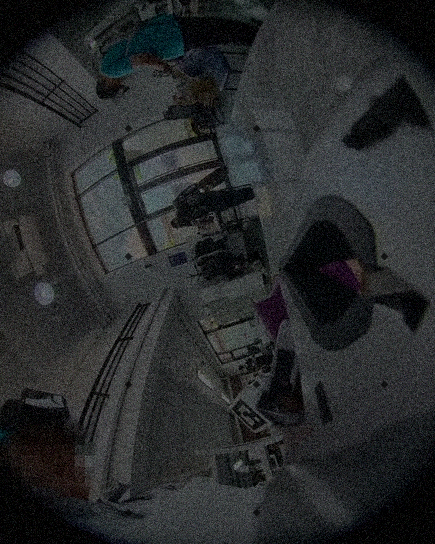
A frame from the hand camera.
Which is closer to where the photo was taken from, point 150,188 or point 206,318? point 150,188
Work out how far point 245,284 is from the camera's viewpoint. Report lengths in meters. 3.23
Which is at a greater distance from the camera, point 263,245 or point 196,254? point 196,254
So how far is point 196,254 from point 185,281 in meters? 0.93
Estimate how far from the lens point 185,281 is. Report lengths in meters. 3.56
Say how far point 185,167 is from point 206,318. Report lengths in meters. 4.47
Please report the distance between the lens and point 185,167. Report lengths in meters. 2.75
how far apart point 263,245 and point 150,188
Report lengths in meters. 3.20
